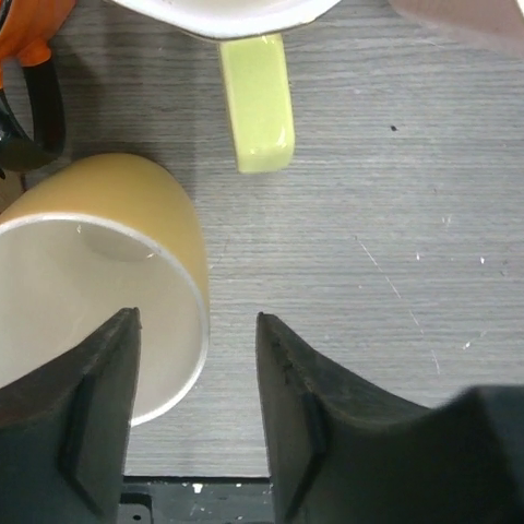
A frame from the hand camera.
To end up at the black handle at pixel <19, 153>, should the yellow-green handle at pixel <253, 66> be nudged left or right?

left

Without moving the gripper, would the yellow cup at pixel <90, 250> need to be moved left to get in line with it? True or false?

false

Tell me whether the yellow cup has to head closer to the camera or farther from the camera to reach the yellow-green handle at pixel <253, 66>.

closer

Assuming the yellow-green handle at pixel <253, 66> stays put, should the black handle at pixel <19, 153> be carried down or up in the picture to reach it?

up

If the yellow-green handle at pixel <253, 66> is your reference, is the yellow cup up or down in this image?

down

